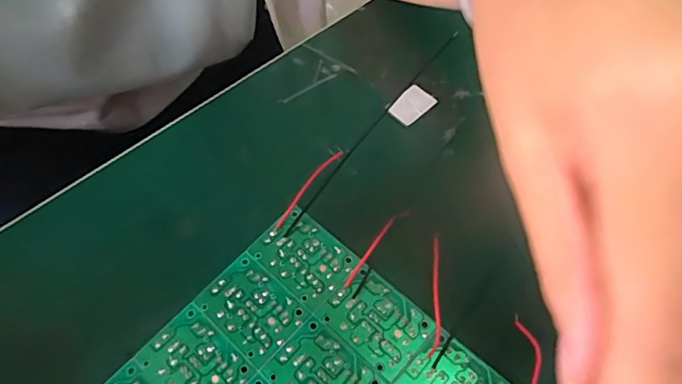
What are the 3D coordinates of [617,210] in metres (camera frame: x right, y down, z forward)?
(0.047, 0.003, 0.086)

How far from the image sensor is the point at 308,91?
24.2 centimetres

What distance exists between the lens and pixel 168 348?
17.0 centimetres

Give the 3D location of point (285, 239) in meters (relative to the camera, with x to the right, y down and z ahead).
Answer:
(-0.021, 0.018, 0.187)

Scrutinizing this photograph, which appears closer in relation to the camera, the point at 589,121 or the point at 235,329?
the point at 589,121

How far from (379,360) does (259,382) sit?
40 millimetres

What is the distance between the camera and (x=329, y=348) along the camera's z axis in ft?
0.550

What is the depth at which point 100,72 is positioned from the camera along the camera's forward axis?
0.876 feet

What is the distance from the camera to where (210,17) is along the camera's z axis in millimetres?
291

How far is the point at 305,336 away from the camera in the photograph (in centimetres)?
17.0

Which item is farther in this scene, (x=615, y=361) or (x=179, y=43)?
(x=179, y=43)

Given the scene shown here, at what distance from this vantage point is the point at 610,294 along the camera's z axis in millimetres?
90

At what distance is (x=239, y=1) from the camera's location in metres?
0.292

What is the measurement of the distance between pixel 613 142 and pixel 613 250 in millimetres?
19

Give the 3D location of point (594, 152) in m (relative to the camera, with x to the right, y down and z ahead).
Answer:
(0.045, -0.007, 0.090)

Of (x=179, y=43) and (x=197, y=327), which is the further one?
(x=179, y=43)

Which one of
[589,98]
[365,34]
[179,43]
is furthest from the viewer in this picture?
[179,43]

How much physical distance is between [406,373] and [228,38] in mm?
235

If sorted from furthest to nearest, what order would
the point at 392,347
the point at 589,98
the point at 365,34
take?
the point at 365,34 > the point at 392,347 > the point at 589,98

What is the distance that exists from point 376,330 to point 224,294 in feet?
0.179

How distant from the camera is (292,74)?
24.6cm

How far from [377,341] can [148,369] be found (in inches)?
3.02

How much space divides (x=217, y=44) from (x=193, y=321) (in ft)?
0.644
